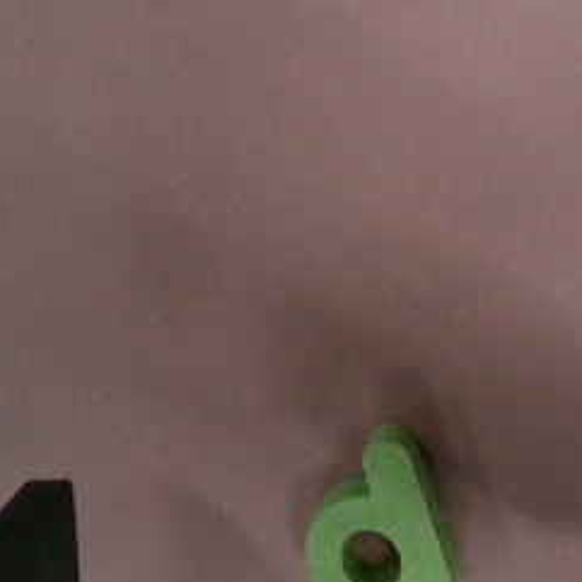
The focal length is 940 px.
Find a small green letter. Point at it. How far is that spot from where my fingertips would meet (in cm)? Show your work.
Where the fingertips would meet: pixel (349, 538), depth ≈ 16.4 cm
Small green letter: pixel (392, 505), depth ≈ 15.8 cm
Forward = object depth - fingertip depth = 15.8 - 16.4 = -0.6 cm
Right of the fingertips ≈ 0.8 cm
Down from the fingertips ≈ -0.8 cm
Total distance = √(forward² + right² + down²) = √((-0.6)² + 0.8² + (-0.8)²) = 1.3 cm
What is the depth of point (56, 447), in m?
0.174
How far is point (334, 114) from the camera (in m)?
0.156
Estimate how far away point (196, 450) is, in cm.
17.0
